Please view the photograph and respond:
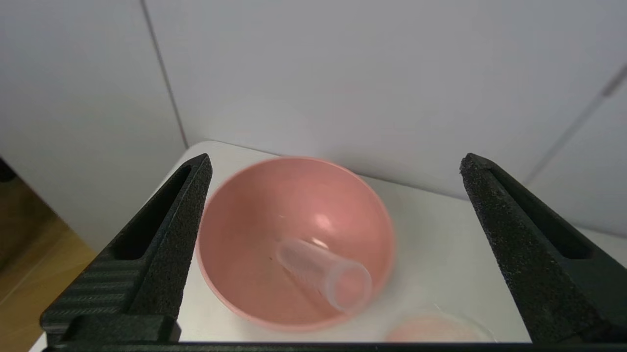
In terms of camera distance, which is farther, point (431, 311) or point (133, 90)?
point (133, 90)

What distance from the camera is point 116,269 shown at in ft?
0.22

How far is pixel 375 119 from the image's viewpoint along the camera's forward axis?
328 millimetres

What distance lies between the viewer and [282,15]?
271mm

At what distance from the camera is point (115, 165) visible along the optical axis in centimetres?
51.0

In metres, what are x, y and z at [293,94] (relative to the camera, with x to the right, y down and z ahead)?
(-0.017, -0.083, 0.331)

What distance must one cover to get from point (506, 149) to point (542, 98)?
6.2 centimetres

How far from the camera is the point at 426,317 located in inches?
10.96

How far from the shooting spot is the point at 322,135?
1.195 feet

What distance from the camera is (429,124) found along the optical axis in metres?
0.32

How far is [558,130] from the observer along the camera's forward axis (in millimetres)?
287

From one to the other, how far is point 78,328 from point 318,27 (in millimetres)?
269

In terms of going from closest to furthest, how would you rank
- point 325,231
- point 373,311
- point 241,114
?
point 373,311 → point 325,231 → point 241,114

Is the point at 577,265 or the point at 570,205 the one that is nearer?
the point at 577,265

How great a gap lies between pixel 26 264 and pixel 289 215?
4.082 ft

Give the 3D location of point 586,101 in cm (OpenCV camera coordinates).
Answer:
(23.1, -6.1, 26.2)

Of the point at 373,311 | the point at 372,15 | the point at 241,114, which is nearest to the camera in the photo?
the point at 372,15

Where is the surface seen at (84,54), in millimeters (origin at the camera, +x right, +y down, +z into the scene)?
(-254, -134, 351)

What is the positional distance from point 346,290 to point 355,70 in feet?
0.63

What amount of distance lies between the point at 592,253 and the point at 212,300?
27.9cm

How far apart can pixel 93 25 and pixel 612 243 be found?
594 millimetres

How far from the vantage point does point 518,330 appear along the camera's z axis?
274 millimetres

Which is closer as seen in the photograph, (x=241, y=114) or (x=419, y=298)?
(x=419, y=298)
